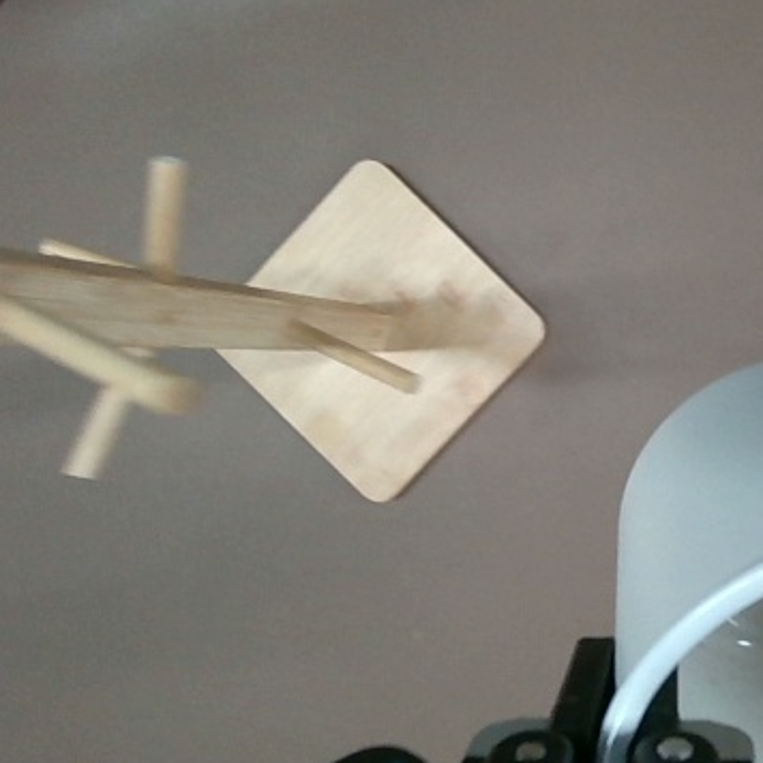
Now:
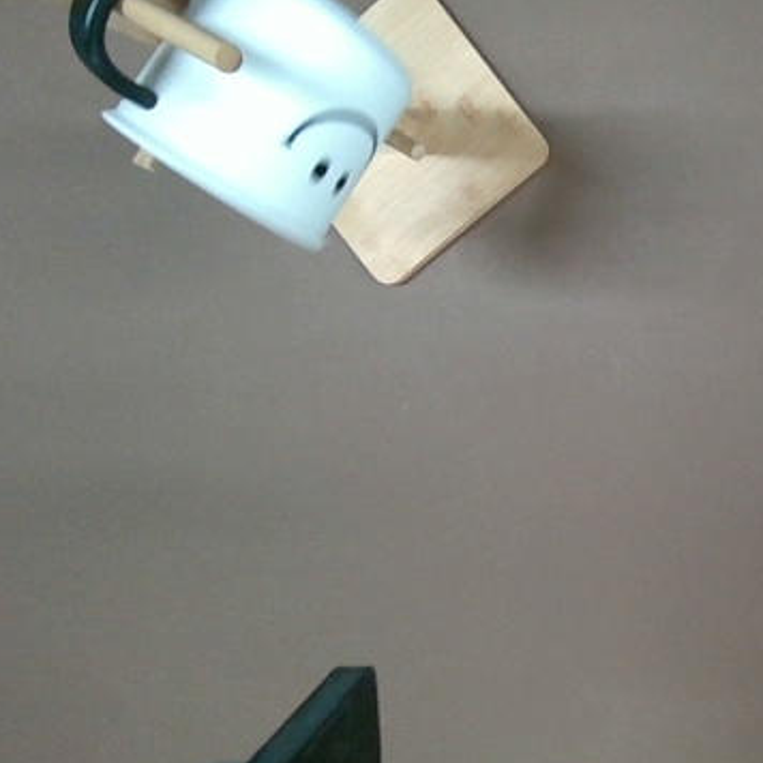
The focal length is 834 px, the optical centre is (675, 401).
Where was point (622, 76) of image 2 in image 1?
[618, 235]
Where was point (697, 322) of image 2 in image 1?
hidden
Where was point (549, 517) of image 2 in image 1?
hidden
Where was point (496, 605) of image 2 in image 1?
out of view
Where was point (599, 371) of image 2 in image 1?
hidden
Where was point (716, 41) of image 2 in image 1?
[718, 185]
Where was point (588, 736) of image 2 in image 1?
out of view
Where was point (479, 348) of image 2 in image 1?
[495, 558]
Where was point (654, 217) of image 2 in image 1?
[675, 385]
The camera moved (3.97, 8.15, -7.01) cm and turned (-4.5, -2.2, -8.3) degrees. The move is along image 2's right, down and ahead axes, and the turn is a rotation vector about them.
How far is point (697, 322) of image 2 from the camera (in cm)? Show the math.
In image 1: hidden, so can't triangulate
Depth ≈ 59.9 cm
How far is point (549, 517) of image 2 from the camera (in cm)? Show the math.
In image 1: hidden, so can't triangulate
Depth ≈ 62.6 cm
